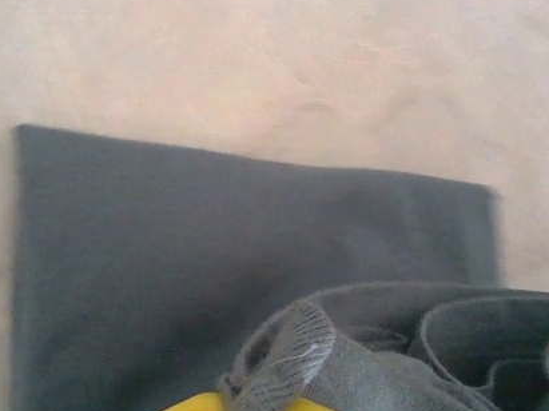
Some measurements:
[request] Tell me the distance from the camera to the spot at [270, 50].
[reply] Approximately 22.9 cm
[request] nearer the camera? the spot at [441, 74] or the spot at [46, 367]
[reply] The spot at [46, 367]
[request] How much distance separates the camera from the spot at [111, 44]?
[reply] Approximately 19.2 cm
[request] Please tell me the depth of the spot at [279, 18] as seen from the camera.
[reply] Approximately 23.4 cm
[request] does the spot at [19, 342] exceed 36 cm in distance from the camera
Write 1 for yes and 0 for no.
[reply] 0
[request] how far is it the spot at [4, 223] to the spot at [279, 18]
[reply] Approximately 14.4 cm
